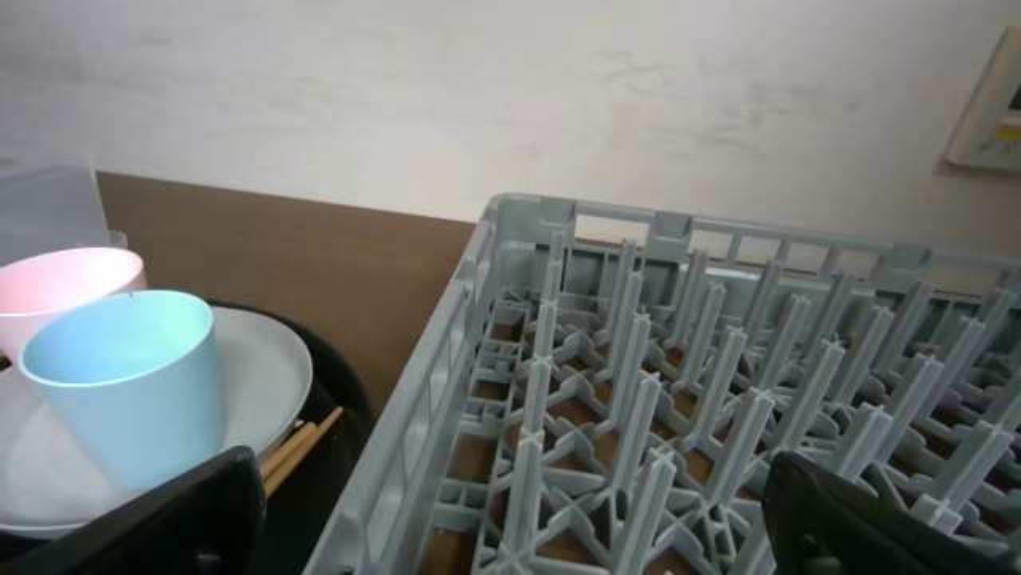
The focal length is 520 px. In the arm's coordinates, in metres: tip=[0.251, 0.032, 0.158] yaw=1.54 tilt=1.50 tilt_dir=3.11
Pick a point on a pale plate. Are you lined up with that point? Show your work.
Pale plate: at (58, 494)
Where the gripper would land if lowered vertically: below the picture
Gap right in the picture ≈ -0.224 m
Gap up in the picture ≈ 0.113 m
Picture right, in the arm's axes = (cos(yaw), sin(yaw)) = (cos(1.54), sin(1.54)) = (0.031, 1.000)
Picture up, in the arm's axes = (-sin(yaw), cos(yaw)) = (-1.000, 0.031)
Move = gap right * picture right + gap up * picture up = -0.224 * (0.031, 1.000) + 0.113 * (-1.000, 0.031) = (-0.120, -0.220) m
Goal = tip + move = (0.251, 0.032) + (-0.120, -0.220) = (0.131, -0.188) m
Length of the move = sqrt((-0.120)^2 + (-0.220)^2) = 0.251 m
Lined up (within 0.02 m)? 0.251 >= 0.02, so no
